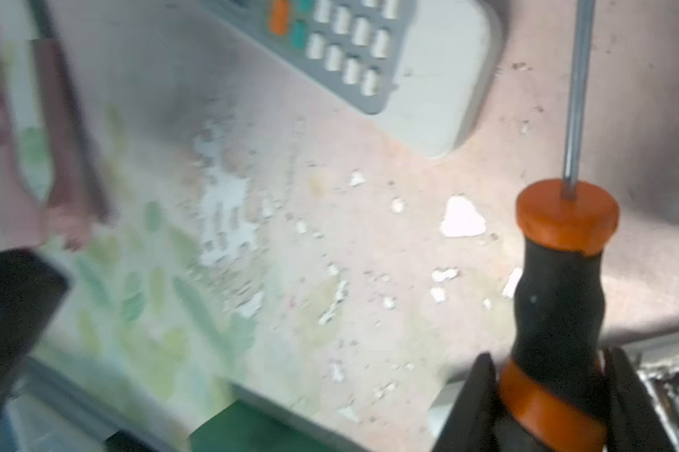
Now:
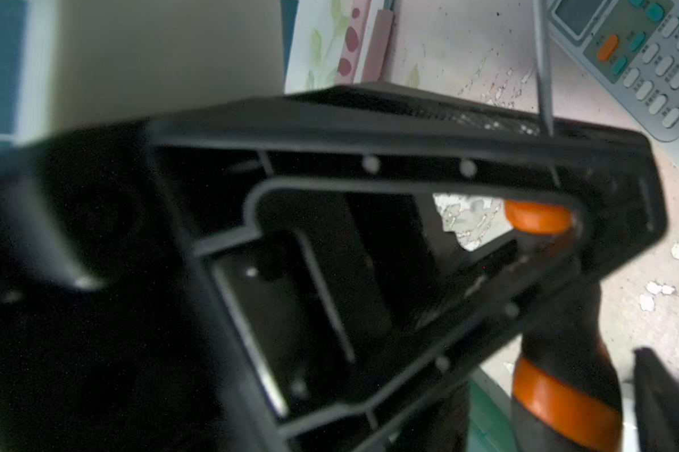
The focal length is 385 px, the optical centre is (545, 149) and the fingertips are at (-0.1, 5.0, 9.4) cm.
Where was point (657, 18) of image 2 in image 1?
out of view
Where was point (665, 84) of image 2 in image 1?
[351, 42]
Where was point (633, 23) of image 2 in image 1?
out of view
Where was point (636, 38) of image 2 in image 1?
out of view
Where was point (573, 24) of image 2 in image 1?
out of view
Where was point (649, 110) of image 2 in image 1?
[347, 80]
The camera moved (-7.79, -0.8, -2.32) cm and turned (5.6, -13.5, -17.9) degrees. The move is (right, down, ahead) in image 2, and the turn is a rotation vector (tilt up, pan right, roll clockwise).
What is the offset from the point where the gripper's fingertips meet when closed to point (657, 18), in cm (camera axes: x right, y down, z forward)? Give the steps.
Match in image 1: out of view, so can't triangulate
Estimated depth ~ 17.7 cm
Right of the camera ~ 5.1 cm
Down from the camera ~ -5.7 cm
Offset = (right, down, depth) - fingertips = (5.1, -5.7, 17.7) - (-0.1, 5.0, 9.4) = (5.2, -10.7, 8.3) cm
Would the fingertips close on that exact spot? no
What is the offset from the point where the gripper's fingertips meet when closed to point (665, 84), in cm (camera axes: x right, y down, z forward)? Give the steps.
Match in image 1: (351, 42)
Lens distortion: small
Corrected for the turn = (351, 42) rotated by (-5.6, 13.5, 17.9) degrees = (488, 52)
Disparity in x = 488 - 665 = -177 px
Pixels from centre = 488 - 545 = -57 px
Depth = (focal length * move right - pixels from centre * move ahead) / disparity = (385 * (-7.79) - (-57) * (-2.32)) / (-177) = (-2999.15 - 132.24) / (-177) = -3131.39 / (-177) = 17.7 cm
Right of the camera ~ 5.5 cm
Down from the camera ~ -2.8 cm
Offset = (right, down, depth) - fingertips = (5.5, -2.8, 17.7) - (-0.1, 5.0, 9.4) = (5.6, -7.8, 8.3) cm
Would the fingertips close on that exact spot? no
